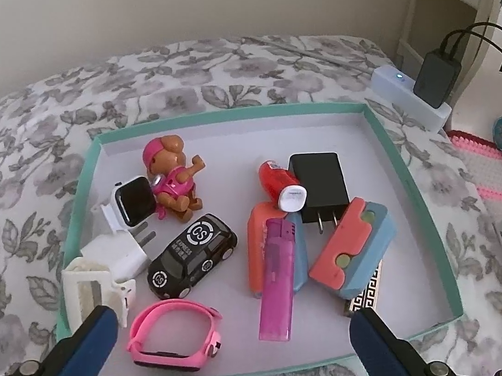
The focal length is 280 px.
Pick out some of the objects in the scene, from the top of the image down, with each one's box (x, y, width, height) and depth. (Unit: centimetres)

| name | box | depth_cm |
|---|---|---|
| black power adapter | [413, 49, 48, 60] | 22.5 |
| white power adapter | [370, 64, 81, 69] | 29.2 |
| pink toy doll | [142, 135, 63, 88] | 22.9 |
| black power adapter | [289, 152, 60, 81] | 21.3 |
| red small bottle | [258, 160, 49, 53] | 18.8 |
| white smartwatch | [100, 176, 57, 56] | 20.1 |
| black toy car | [147, 214, 91, 86] | 19.1 |
| purple lighter | [259, 219, 36, 122] | 16.0 |
| white power adapter | [81, 230, 68, 52] | 19.4 |
| white plastic clip | [62, 257, 74, 76] | 16.5 |
| pink wristband | [127, 299, 95, 72] | 18.1 |

